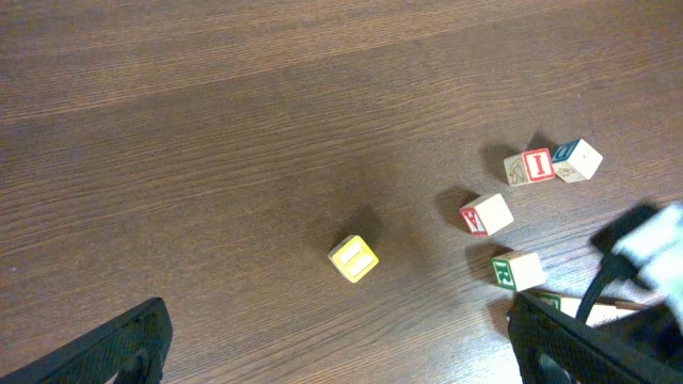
How far apart sideways are the gripper tips and the red-bordered block located at (537, 158), and in what direction? Use centimeters.
Answer:
Right 18.9 cm.
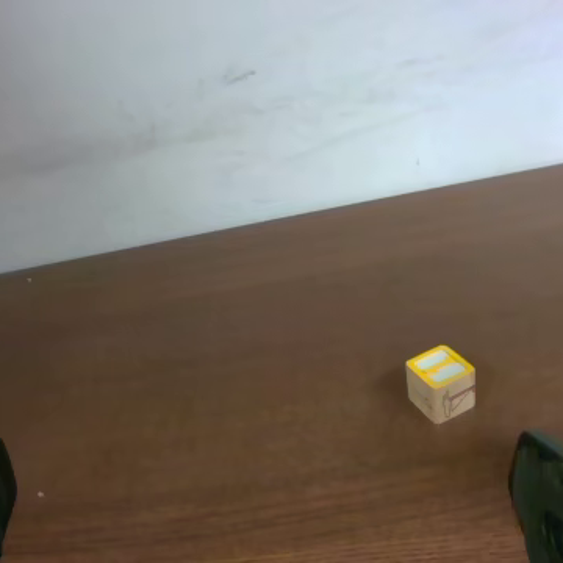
How far apart sideways are the gripper tips and the yellow-bordered block located at (440, 369), and in what direction? Use centimeters.
Answer:
Right 10.4 cm.
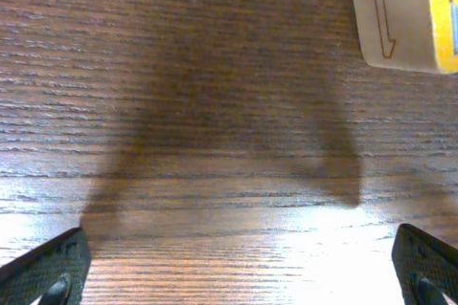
How far apart sideways are the gripper tips and the yellow-bordered block located at (451, 13), and in what direction? Use centimeters.
Answer:
Right 4.3 cm.
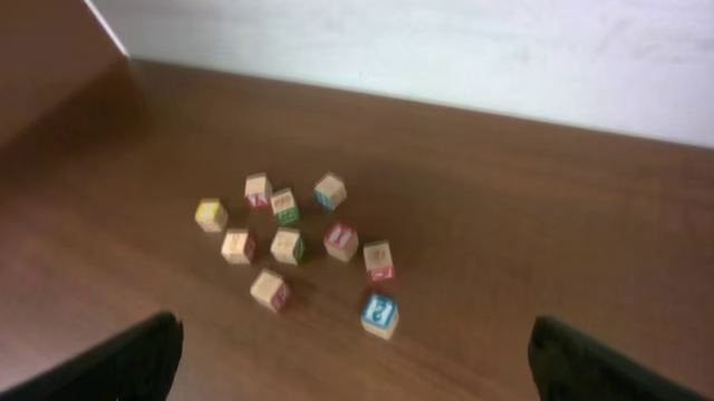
How far apart sideways are the gripper tips and the blue-bordered block located at (380, 316), and in what direction? Use centimeters.
Answer:
Right 2.6 cm.
